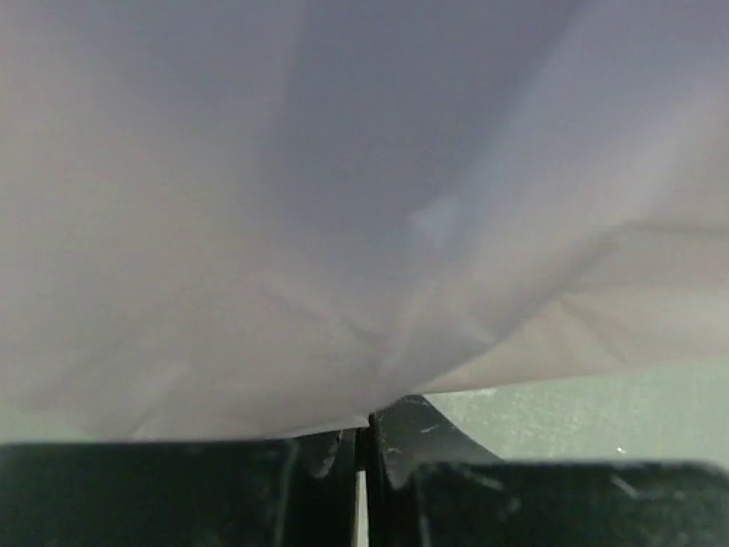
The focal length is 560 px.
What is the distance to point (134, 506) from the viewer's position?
32mm

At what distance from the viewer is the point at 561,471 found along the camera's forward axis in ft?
0.108

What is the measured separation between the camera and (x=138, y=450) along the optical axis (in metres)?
0.034

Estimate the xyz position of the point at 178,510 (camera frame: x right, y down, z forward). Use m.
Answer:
(-0.010, 0.013, 0.032)

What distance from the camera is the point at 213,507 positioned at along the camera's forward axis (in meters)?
0.032

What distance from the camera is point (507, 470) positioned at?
0.033 metres

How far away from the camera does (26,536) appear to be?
3.1 cm

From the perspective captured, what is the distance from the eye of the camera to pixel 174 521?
0.031m

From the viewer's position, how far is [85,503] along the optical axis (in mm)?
32

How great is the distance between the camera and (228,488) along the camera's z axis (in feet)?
0.106
